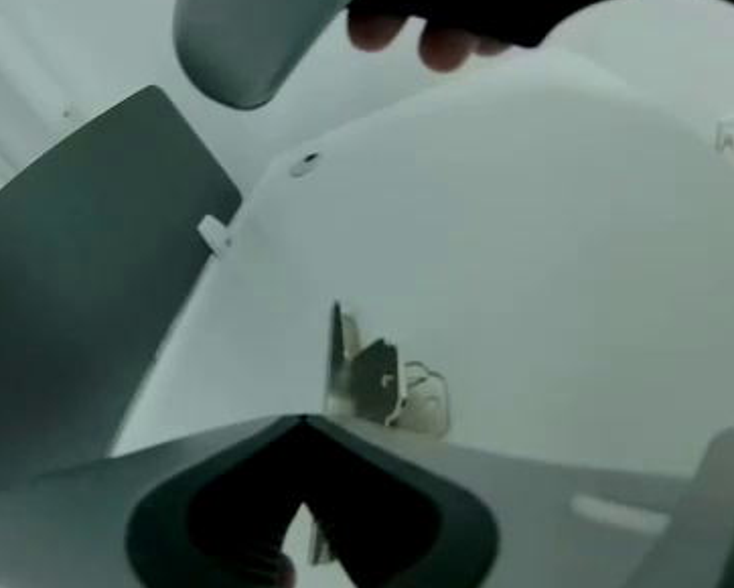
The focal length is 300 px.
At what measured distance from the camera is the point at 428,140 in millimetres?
379

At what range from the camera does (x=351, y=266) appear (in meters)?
0.288

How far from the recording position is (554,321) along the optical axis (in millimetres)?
188

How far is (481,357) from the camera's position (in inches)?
7.62

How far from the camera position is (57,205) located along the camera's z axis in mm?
188

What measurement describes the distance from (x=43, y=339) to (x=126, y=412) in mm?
114

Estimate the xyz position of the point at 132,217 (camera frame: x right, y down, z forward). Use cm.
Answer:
(-25.7, -8.3, 26.8)

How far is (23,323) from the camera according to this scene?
0.515 ft

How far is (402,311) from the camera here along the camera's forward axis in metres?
0.238

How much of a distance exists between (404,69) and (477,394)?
0.527 metres

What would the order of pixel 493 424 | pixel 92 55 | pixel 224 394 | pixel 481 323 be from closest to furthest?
pixel 493 424 < pixel 481 323 < pixel 224 394 < pixel 92 55

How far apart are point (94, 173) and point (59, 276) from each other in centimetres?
12.0

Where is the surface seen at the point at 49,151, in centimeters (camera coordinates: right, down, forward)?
(-30.2, -13.8, 17.6)

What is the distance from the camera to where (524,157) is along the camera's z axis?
0.293 meters

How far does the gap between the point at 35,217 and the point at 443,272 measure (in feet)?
1.197

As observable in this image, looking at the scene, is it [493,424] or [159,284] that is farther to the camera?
[159,284]

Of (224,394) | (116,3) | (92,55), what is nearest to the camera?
(224,394)

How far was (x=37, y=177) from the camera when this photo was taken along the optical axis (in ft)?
0.546

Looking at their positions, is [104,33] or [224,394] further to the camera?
[104,33]

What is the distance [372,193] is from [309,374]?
0.727 ft

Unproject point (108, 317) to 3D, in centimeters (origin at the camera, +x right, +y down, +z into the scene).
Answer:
(-25.4, 3.0, 23.6)

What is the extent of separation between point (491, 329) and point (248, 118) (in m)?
0.551

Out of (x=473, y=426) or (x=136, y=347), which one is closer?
(x=473, y=426)
